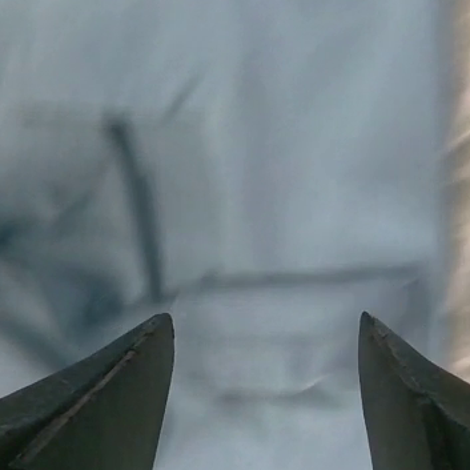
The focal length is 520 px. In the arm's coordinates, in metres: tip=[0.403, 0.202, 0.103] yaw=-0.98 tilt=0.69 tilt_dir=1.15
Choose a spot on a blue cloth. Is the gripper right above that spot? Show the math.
Blue cloth: at (199, 132)
Where the gripper would land: (354, 249)
Gap right in the image: about -0.073 m
Gap up in the image: about 0.048 m
Image right, in the arm's axes = (cos(yaw), sin(yaw)) = (cos(-0.98), sin(-0.98)) = (0.557, -0.830)
Image up, in the arm's axes = (-sin(yaw), cos(yaw)) = (0.830, 0.557)
Move = gap right * image right + gap up * image up = -0.073 * (0.557, -0.830) + 0.048 * (0.830, 0.557) = (-0.001, 0.087) m
Target = tip + move = (0.403, 0.202) + (-0.001, 0.087) = (0.402, 0.289) m
Distance to move = sqrt((-0.001)^2 + 0.087^2) = 0.087 m
Lined up (within 0.02 m)? 0.087 >= 0.02, so no
